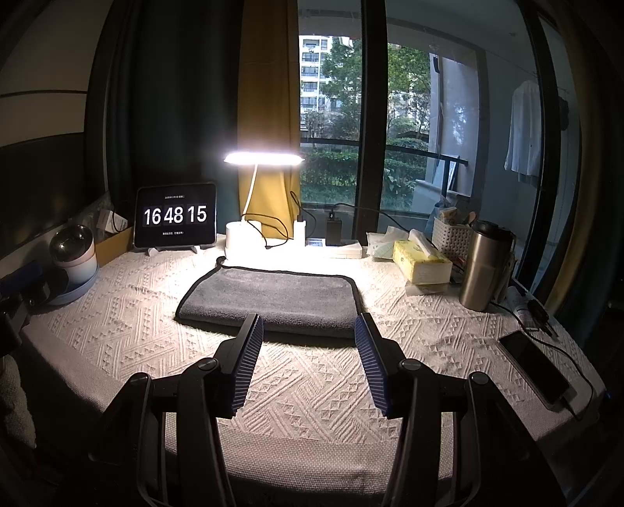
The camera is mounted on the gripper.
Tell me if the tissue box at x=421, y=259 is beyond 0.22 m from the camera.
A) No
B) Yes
B)
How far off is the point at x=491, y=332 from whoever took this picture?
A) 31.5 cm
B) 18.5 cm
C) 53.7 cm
A)
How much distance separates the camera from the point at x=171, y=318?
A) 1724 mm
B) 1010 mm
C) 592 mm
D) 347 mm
D)
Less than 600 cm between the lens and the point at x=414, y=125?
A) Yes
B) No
A)
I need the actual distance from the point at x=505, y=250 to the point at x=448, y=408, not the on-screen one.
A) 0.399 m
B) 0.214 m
A)
